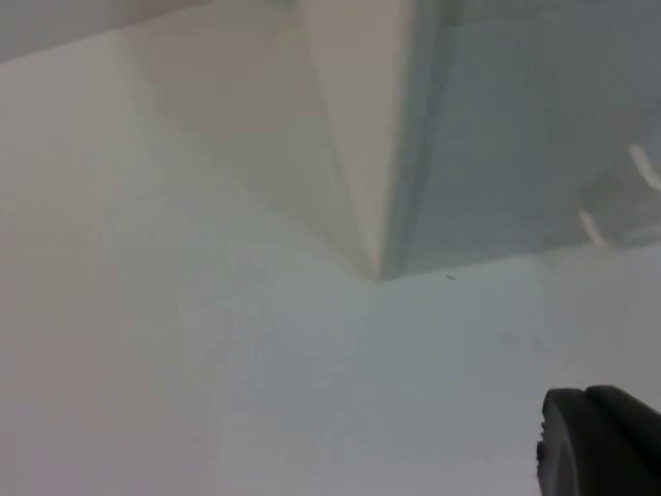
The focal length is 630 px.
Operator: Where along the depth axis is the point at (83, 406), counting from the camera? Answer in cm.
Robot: 42.7
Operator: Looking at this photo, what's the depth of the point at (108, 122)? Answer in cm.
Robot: 51.7
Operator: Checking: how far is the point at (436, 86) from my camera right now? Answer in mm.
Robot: 276
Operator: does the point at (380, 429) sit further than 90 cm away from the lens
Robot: no
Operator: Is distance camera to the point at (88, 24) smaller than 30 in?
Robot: yes
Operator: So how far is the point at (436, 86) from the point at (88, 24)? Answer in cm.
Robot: 38.0
